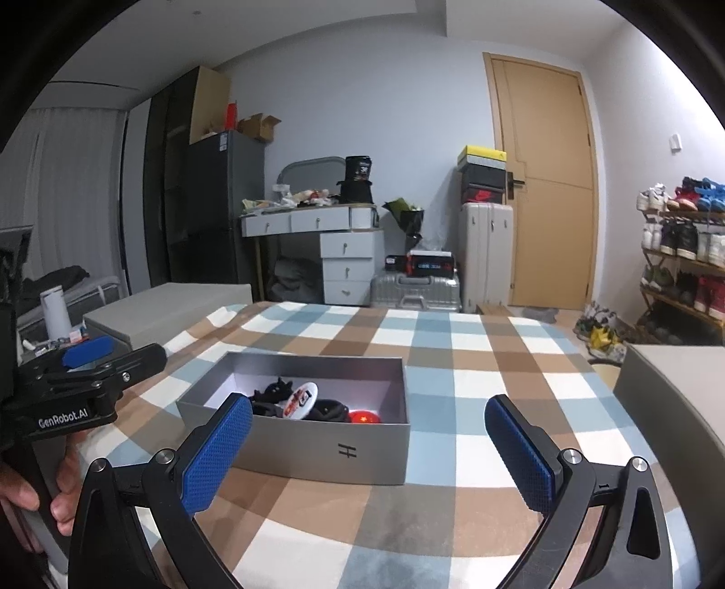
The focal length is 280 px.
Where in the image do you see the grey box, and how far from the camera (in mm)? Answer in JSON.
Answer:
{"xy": [317, 458], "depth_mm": 175}

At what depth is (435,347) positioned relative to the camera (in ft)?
1.36

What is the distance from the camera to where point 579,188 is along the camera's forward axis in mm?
1554

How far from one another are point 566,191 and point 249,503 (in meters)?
2.41

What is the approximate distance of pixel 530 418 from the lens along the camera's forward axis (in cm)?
24.1

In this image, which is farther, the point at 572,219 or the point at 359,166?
the point at 572,219

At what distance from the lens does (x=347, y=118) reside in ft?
5.84

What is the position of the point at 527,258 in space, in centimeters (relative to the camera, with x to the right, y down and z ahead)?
(119.5, -42.8, 185.8)

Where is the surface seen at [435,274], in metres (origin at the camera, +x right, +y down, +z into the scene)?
(0.333, -0.205, 1.385)

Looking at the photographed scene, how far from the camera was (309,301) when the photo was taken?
6.278 ft

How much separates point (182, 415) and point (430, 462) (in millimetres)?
207

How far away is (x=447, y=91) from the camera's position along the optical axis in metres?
1.55

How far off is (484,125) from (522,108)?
15.38 inches

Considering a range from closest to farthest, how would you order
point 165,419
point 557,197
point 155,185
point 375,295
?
point 165,419, point 375,295, point 557,197, point 155,185

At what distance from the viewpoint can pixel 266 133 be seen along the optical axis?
1.85 m

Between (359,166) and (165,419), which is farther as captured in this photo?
(359,166)

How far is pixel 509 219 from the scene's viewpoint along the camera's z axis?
1.36 meters

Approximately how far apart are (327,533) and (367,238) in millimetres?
1605
